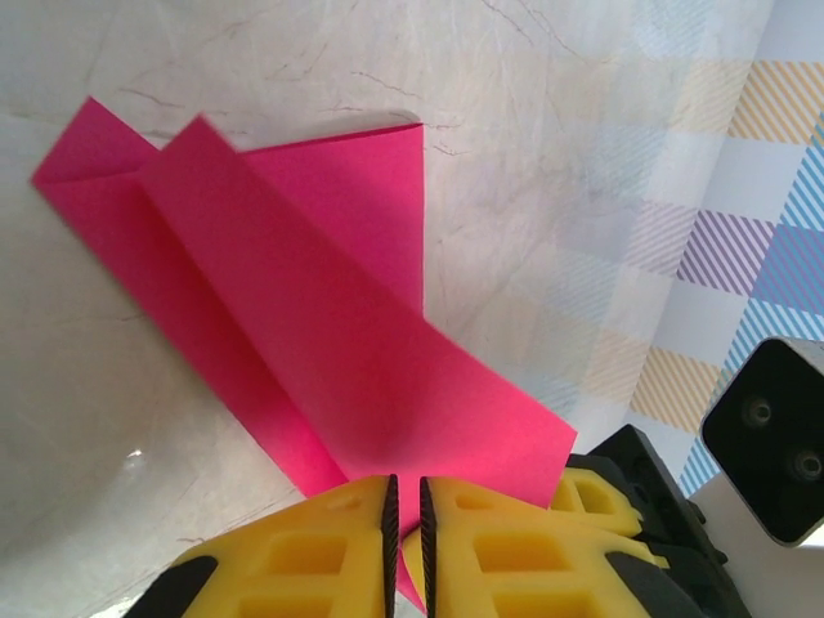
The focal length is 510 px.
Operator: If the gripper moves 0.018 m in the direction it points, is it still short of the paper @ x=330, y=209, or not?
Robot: yep
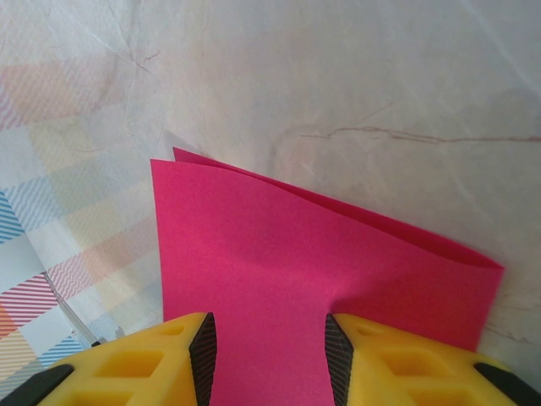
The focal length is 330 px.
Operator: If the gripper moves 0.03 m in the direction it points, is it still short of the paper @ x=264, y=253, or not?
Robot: nope
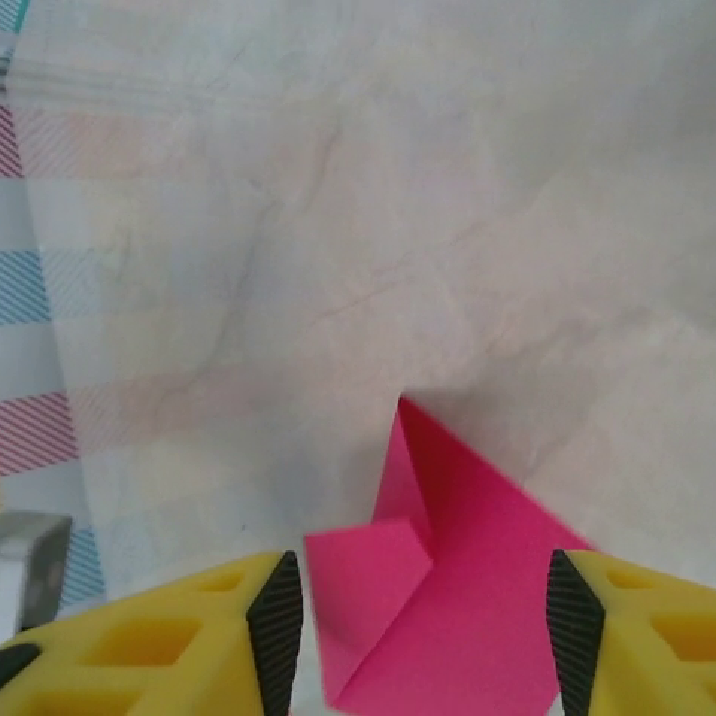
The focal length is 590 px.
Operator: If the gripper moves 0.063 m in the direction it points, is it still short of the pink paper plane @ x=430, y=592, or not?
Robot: yep
